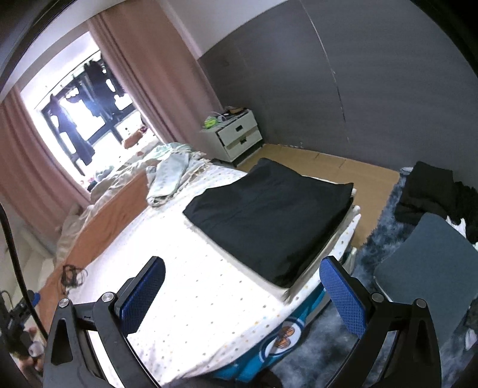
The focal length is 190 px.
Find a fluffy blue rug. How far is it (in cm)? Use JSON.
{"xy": [385, 226], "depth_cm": 68.4}
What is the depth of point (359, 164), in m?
1.039
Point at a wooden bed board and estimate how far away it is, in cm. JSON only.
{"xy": [107, 221], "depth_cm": 92.2}
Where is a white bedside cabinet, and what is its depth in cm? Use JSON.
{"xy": [236, 134], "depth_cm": 156.0}
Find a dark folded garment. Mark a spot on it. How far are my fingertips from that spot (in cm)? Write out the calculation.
Where the fingertips would meet: at (243, 256), depth ≈ 12.9 cm
Dark folded garment: at (268, 218), depth ≈ 37.9 cm
Ahead = object depth - fingertip depth = 37.9 - 12.9 = 25.0 cm
Right of the fingertips ≈ 5.4 cm
Down from the fingertips ≈ -1.1 cm
Straight-line distance = √(ahead² + right² + down²) = √(25.0² + 5.4² + (-1.1)²) = 25.6 cm
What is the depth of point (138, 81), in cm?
121.9
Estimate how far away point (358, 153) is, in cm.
102.7
